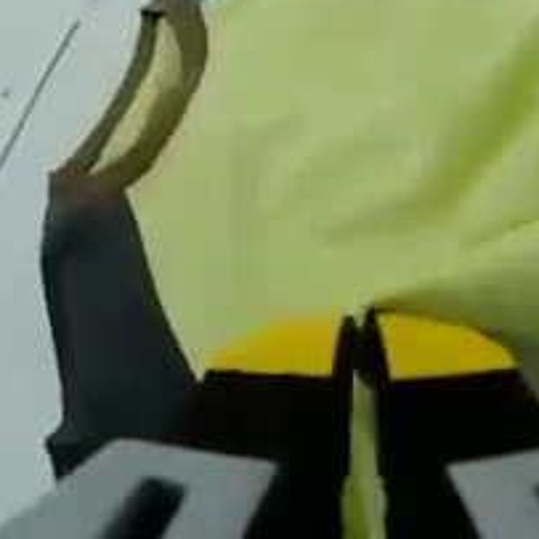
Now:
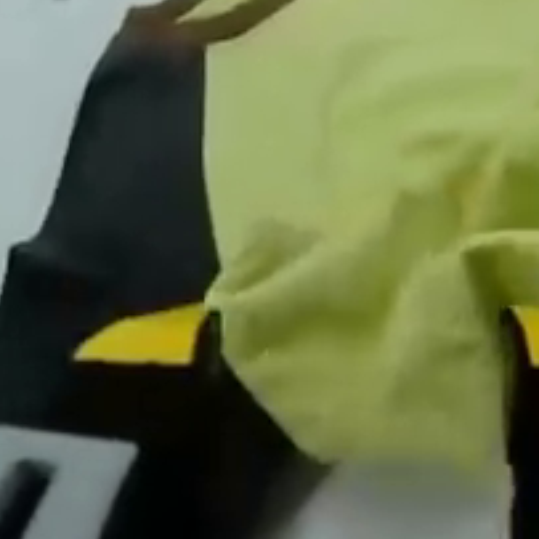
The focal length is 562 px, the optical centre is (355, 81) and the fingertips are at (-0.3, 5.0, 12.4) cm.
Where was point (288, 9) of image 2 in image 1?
[183, 122]
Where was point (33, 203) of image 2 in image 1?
[46, 389]
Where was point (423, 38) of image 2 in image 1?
[310, 110]
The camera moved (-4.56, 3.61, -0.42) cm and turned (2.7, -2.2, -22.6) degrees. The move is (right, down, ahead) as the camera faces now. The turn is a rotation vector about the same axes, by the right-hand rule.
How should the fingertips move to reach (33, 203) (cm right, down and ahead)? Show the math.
In image 1: (46, 389)
Lens distortion: too large to triangulate
Depth ≈ 22.0 cm
Right of the camera ≈ -14.6 cm
Down from the camera ≈ 5.5 cm
From the fingertips = (right, down, depth) − fingertips = (-14.6, 5.5, 22.0) − (-0.3, 5.0, 12.4) = (-14.3, 0.5, 9.6) cm
Between the fingers? no
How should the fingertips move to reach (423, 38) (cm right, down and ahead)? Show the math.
In image 1: (310, 110)
Lens distortion: small
Corrected for the turn = (310, 110) rotated by (-2.7, 2.2, 22.6) degrees = (318, 120)
Shift in x = 318 − 423 = -105 px
Pixels from centre = 318 − 355 = -37 px
Depth = (focal length × move right − pixels from centre × move ahead) / shift = (562 × (-4.56) − (-37) × (-0.42)) / (-105) = (-2562.72 − 15.54) / (-105) = -2578.26 / (-105) = 24.6 cm
Right of the camera = (x − centre x) × depth / focal length = (423 − 355) × 24.6 / 562 = 3.0 cm
Down from the camera = (y − centre y) × depth / focal length = (38 − 81) × 24.6 / 562 = -1.9 cm
From the fingertips = (right, down, depth) − fingertips = (3.0, -1.9, 24.6) − (-0.3, 5.0, 12.4) = (3.3, -6.9, 12.2) cm
Between the fingers? no
